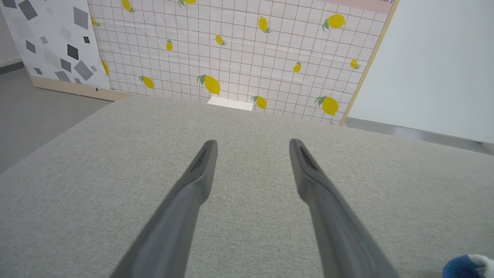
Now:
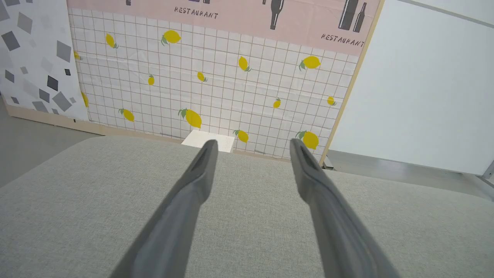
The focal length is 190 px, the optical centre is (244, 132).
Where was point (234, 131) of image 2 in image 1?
[253, 97]
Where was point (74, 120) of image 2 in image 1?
[96, 89]
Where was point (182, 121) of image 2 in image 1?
[201, 88]
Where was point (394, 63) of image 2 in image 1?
[424, 23]
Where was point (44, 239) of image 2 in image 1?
[106, 176]
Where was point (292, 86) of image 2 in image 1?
[314, 48]
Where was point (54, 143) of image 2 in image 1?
[80, 111]
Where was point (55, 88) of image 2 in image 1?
[76, 57]
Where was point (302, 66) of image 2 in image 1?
[326, 26]
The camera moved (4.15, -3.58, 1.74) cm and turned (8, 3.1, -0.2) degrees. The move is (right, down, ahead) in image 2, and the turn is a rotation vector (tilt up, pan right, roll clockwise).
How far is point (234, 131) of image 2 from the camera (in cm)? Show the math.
Same point in image 1: (253, 97)
Lens distortion: small
With the camera's turn undone = (253, 97) rotated by (-8, -3.1, 0.2) degrees = (243, 124)
Disparity in x = 243 − 234 = 9 px, too small to triangulate
Depth by eye ≈ 94.7 cm
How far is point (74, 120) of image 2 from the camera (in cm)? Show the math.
Same point in image 1: (96, 89)
Lens distortion: small
With the camera's turn undone = (96, 89) rotated by (-8, -3.1, 0.2) degrees = (82, 114)
Disparity in x = 82 − 74 = 8 px, too small to triangulate
Depth by eye ≈ 100.8 cm
